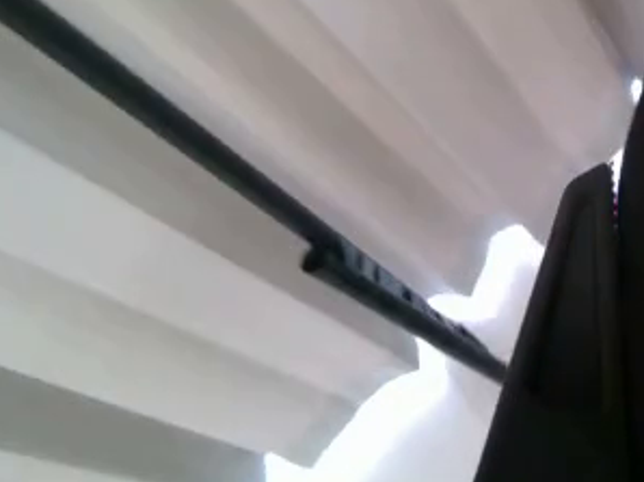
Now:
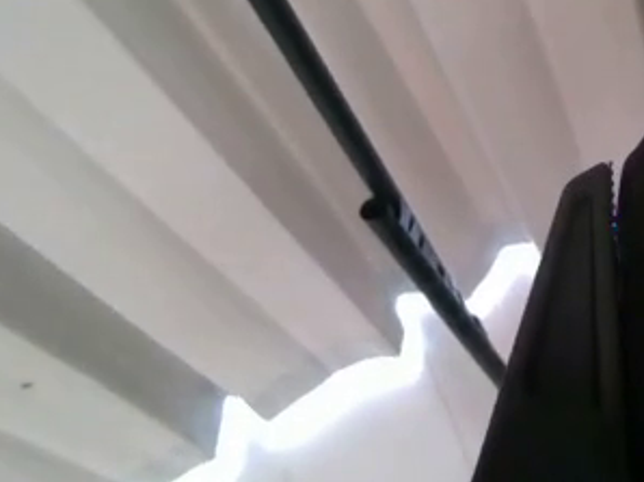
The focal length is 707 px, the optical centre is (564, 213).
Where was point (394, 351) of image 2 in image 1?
[413, 367]
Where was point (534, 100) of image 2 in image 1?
[478, 86]
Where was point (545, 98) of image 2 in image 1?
[488, 81]
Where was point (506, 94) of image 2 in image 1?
[447, 88]
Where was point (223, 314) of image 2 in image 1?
[231, 378]
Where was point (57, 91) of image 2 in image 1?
out of view
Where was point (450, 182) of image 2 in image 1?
[418, 189]
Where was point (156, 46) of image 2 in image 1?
[74, 141]
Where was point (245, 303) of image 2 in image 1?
[249, 362]
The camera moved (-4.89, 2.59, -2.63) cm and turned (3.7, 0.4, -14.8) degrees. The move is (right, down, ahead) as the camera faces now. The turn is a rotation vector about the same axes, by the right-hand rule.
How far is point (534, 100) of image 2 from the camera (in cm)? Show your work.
In image 1: (478, 86)
Lens distortion: small
Corrected for the turn = (478, 86) rotated by (-3.7, -0.4, 14.8) degrees = (503, 114)
Disparity in x = 503 − 534 = -31 px
Pixels from centre = 503 − 564 = -61 px
Depth = (focal length × move right − pixels from centre × move ahead) / disparity = (707 × (-4.89) − (-61) × (-2.63)) / (-31) = (-3457.23 − 160.43) / (-31) = -3617.66 / (-31) = 116.7 cm
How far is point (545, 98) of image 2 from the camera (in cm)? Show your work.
In image 1: (488, 81)
Lens distortion: small
Corrected for the turn = (488, 81) rotated by (-3.7, -0.4, 14.8) degrees = (514, 112)
Disparity in x = 514 − 545 = -31 px
Pixels from centre = 514 − 564 = -50 px
Depth = (focal length × move right − pixels from centre × move ahead) / disparity = (707 × (-4.89) − (-50) × (-2.63)) / (-31) = (-3457.23 − 131.5) / (-31) = -3588.73 / (-31) = 115.8 cm
